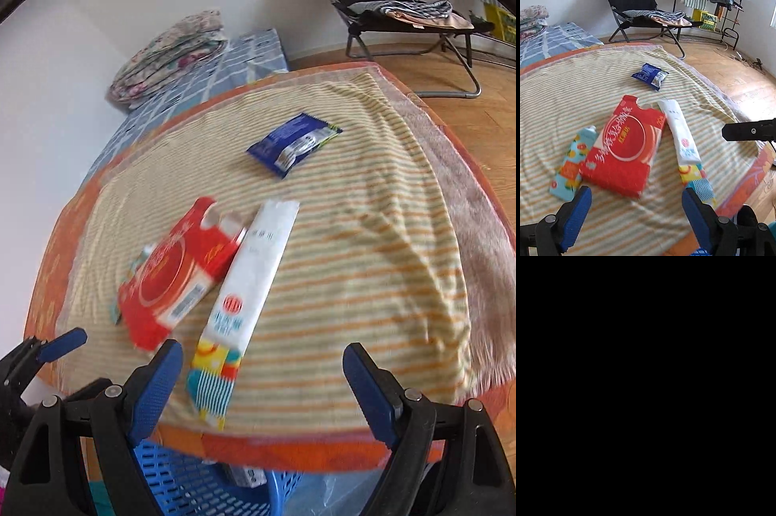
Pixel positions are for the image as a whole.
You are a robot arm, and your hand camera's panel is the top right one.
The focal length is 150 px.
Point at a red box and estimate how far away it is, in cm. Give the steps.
Pixel: (627, 144)
Edges: (600, 132), (652, 161)
Span in the image = sqrt((652 - 600)^2 + (161 - 132)^2) = 60 px
True span ≈ 7.5 cm
Distance = focal length * true span / span in the image = 150 * 7.5 / 60 = 18.8 cm
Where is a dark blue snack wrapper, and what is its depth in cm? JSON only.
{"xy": [650, 75], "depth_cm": 29.3}
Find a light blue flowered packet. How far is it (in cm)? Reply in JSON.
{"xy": [573, 164], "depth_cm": 18.1}
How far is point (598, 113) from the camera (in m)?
0.24
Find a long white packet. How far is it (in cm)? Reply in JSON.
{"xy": [686, 144], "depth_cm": 20.7}
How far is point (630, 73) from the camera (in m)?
0.32
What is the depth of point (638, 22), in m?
0.74
